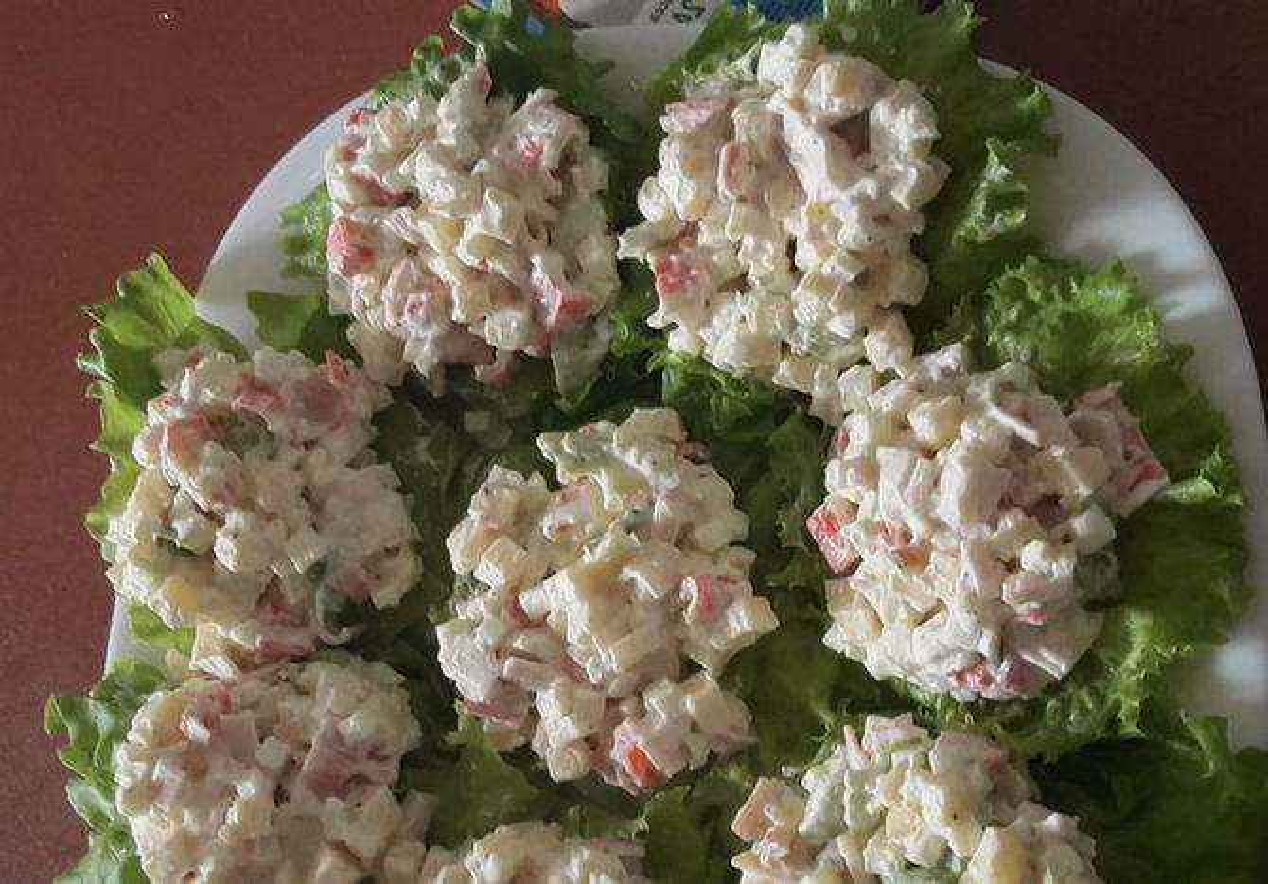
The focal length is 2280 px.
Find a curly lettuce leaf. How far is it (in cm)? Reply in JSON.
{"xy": [1157, 534], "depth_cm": 47.4}
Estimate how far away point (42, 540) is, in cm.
66.7
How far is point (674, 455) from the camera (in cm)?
52.2
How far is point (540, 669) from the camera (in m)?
0.515
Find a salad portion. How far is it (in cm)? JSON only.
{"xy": [792, 214], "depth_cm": 50.7}
